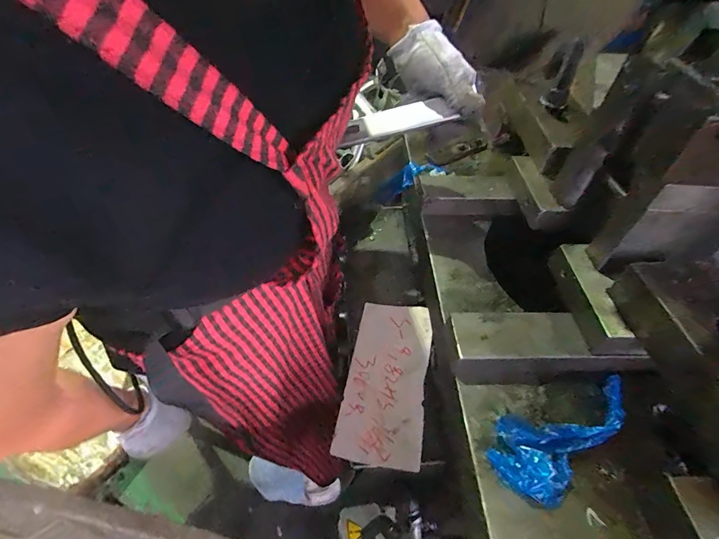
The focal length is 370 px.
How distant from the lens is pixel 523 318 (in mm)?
367

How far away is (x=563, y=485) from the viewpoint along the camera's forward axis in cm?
28.8

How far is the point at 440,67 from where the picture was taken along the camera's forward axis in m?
0.355

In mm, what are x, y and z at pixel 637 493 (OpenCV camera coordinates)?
(225, 182, 302)

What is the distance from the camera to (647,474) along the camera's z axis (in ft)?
1.023

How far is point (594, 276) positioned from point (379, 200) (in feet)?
1.229

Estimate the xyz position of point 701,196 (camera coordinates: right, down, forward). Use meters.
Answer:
(0.298, -0.064, 0.325)

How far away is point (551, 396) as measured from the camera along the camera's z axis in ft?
1.161

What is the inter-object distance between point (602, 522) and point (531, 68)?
1115 mm

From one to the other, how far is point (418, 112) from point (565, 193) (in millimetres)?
196

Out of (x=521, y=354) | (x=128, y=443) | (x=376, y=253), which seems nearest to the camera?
(x=521, y=354)

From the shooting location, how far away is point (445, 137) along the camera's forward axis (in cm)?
60.6

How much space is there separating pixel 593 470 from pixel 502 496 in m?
0.085

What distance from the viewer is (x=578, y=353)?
346 mm

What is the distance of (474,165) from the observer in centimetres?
58.3

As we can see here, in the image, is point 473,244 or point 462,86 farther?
point 473,244

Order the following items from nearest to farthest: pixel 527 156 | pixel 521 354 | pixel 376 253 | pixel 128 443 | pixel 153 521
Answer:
pixel 153 521 → pixel 521 354 → pixel 128 443 → pixel 527 156 → pixel 376 253

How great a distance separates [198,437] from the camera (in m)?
1.015

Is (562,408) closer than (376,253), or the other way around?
(562,408)

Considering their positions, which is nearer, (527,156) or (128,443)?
(128,443)

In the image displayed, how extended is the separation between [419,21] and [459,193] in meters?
0.209

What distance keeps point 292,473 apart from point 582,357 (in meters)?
0.818

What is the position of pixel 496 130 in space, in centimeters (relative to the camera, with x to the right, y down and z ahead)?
(22.6, -22.9, 61.4)
